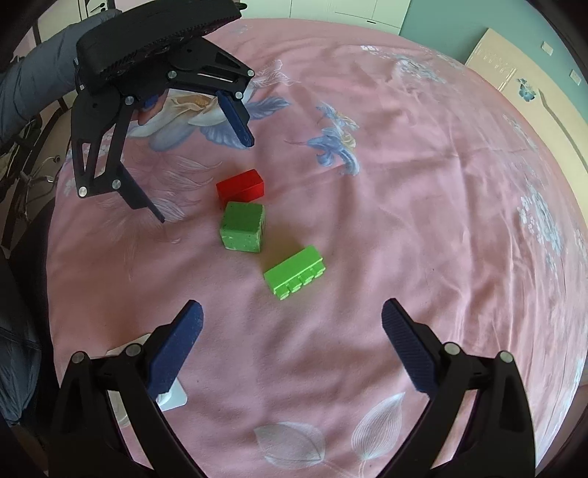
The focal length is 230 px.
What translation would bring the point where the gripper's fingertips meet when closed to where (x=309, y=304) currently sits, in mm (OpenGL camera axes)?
(13, -13, -40)

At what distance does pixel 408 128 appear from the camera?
10.88 inches

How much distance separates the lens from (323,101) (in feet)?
0.887

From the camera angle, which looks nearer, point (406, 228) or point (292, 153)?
point (406, 228)

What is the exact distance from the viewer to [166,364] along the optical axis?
0.223 ft

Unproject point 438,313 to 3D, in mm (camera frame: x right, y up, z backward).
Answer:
(137, -68, -169)

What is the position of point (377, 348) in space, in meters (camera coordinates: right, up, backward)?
(0.069, -0.085, -0.155)

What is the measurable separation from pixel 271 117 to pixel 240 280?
0.635 feet

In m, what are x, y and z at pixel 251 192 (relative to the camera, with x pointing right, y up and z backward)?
(-0.035, 0.043, -0.194)

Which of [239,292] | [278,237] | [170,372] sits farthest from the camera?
[278,237]

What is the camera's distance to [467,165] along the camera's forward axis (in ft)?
0.896

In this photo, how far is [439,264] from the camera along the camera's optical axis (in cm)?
19.0

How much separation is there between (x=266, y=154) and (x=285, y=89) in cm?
13.5

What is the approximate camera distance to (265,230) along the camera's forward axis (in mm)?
191

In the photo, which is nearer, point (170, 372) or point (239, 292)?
point (170, 372)

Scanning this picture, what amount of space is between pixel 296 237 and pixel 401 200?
4.74 inches

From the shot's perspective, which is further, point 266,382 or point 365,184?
point 365,184

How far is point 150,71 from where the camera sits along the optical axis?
106mm

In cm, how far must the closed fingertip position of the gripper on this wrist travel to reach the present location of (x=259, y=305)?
4.7

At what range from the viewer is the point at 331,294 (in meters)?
0.173

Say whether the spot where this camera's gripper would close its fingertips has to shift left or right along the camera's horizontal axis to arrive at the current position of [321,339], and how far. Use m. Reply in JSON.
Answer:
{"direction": "right", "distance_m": 0.022}

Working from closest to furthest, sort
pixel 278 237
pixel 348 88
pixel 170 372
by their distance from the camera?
pixel 170 372 < pixel 278 237 < pixel 348 88

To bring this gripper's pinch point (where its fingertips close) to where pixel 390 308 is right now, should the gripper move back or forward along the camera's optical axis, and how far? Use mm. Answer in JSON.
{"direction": "back", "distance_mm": 28}

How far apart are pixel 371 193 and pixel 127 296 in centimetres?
24.2

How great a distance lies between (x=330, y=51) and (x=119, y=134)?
0.525m

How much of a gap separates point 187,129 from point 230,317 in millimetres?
217

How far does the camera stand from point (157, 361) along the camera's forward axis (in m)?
0.062
